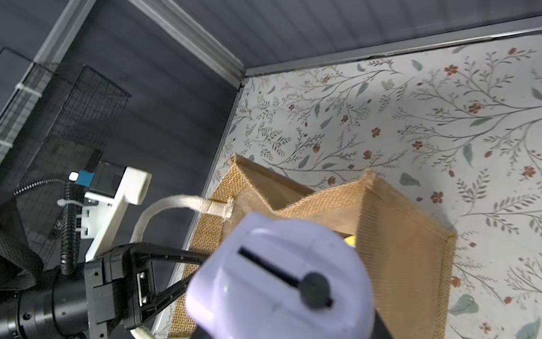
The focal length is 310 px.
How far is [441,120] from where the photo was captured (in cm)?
44.1

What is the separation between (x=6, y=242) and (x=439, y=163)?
1.575 ft

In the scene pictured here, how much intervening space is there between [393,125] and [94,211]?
0.42 metres

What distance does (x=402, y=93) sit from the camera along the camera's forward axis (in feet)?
1.63

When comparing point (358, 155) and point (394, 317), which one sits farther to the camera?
point (358, 155)

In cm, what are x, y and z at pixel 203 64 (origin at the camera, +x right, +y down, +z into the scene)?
(-17.5, -26.0, 80.8)

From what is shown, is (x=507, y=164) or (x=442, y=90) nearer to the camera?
(x=507, y=164)

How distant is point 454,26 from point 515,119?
19.7 cm

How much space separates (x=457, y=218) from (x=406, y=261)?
17.0 centimetres

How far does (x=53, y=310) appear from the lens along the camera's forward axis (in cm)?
27.5

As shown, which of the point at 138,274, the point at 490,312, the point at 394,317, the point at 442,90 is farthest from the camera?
the point at 442,90

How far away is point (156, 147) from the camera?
0.73 m

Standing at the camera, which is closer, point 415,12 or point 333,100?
point 415,12

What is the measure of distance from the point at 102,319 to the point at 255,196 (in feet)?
0.51

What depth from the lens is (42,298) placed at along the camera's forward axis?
277mm

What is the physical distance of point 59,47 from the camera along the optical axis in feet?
1.92

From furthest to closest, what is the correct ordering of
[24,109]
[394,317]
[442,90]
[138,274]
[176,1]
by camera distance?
[176,1]
[24,109]
[442,90]
[138,274]
[394,317]

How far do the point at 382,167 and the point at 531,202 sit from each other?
0.19m

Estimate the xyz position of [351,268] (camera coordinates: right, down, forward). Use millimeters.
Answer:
(20, 22, 75)

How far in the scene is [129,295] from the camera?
291mm

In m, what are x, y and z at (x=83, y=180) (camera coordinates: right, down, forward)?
(-0.180, 0.008, 0.313)

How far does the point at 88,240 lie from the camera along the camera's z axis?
315 millimetres

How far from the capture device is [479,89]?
418 mm
